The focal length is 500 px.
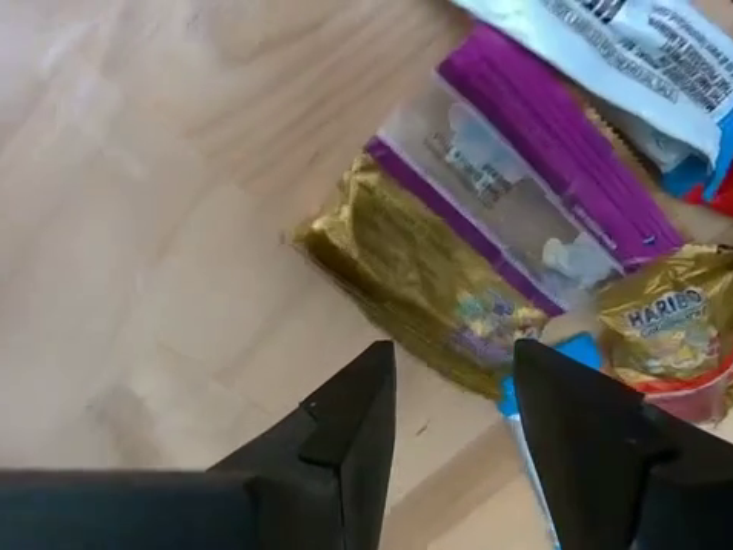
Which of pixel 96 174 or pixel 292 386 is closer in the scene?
pixel 96 174

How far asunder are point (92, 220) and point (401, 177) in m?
0.07

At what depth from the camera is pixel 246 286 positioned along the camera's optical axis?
12.7cm

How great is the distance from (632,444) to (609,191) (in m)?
0.07

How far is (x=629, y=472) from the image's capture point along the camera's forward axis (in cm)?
5.8

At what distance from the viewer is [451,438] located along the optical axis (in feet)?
0.52

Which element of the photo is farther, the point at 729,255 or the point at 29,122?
the point at 729,255

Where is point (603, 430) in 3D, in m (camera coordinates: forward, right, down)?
(0.064, 0.032, 0.021)

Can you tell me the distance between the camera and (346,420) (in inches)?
2.73

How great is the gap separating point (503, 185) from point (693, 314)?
70 mm

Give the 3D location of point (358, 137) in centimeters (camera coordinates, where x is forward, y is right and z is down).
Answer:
(11.3, -0.2, -3.1)

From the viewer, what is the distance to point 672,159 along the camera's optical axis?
0.11m

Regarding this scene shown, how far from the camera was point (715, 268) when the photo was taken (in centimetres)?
12.6

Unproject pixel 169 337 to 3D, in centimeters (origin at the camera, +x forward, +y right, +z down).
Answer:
(13.2, -5.0, 1.6)

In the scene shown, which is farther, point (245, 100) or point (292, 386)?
point (292, 386)

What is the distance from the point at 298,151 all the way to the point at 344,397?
6.0 centimetres

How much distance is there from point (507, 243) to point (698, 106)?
0.05 metres

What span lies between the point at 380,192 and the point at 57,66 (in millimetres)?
68

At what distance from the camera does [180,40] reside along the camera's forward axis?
10.2 centimetres

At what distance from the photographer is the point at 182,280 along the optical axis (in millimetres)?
125

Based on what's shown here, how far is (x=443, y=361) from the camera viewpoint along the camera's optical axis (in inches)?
5.36
